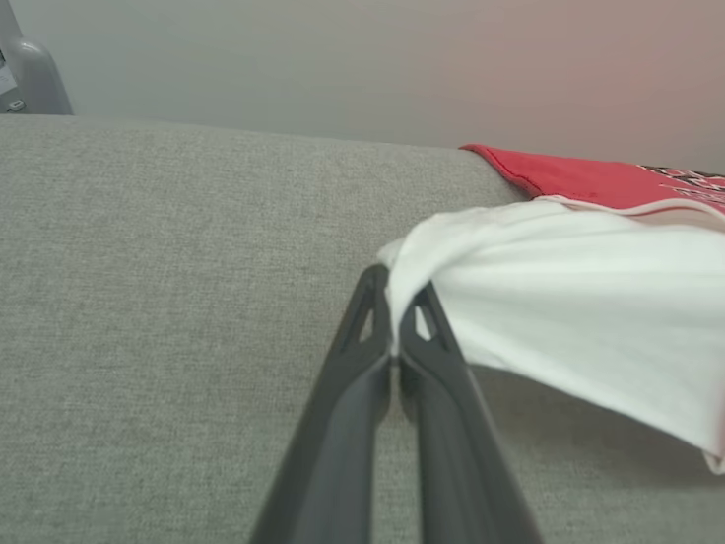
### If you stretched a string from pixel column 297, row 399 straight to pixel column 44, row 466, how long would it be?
80 mm

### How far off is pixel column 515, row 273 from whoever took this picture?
111 mm

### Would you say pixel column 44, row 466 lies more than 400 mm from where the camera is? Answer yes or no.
no

